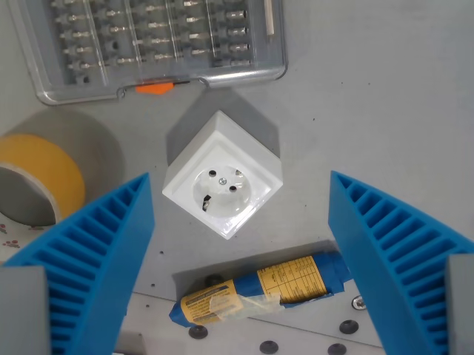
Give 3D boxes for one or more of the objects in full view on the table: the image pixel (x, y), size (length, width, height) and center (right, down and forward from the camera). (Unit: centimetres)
- white power socket: [224, 175], [6.3, 6.2, 4.9], [-1.0, -0.5, 32.6] cm

